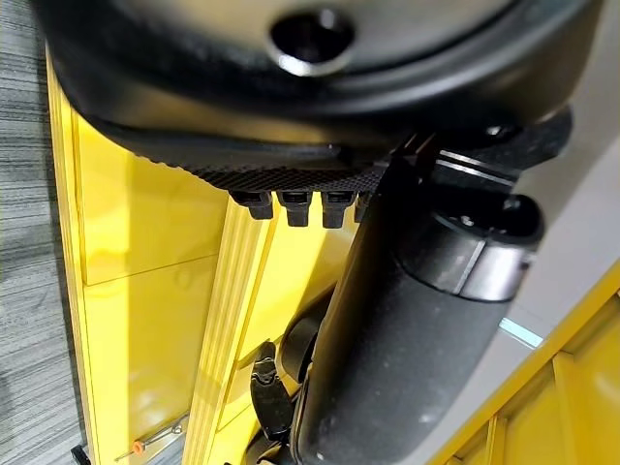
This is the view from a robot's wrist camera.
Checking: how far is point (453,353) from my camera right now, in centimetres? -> 7.4 centimetres
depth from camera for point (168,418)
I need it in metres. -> 1.063 metres
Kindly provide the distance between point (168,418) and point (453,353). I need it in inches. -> 51.2 inches
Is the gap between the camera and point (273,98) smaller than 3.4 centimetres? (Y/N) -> N
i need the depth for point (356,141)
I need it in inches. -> 2.5 inches
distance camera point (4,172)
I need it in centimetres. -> 54.4 centimetres
